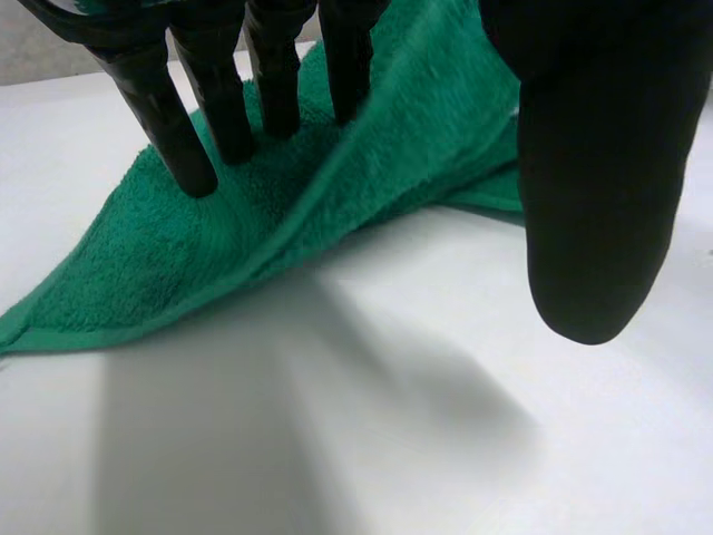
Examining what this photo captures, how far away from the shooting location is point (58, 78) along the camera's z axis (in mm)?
578

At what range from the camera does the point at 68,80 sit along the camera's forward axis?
1.804 feet

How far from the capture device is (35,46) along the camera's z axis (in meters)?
0.56

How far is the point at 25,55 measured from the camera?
55.9 centimetres

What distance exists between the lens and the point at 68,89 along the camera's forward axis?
1.684 ft

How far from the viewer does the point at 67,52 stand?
1.895 feet

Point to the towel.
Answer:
[168,269]
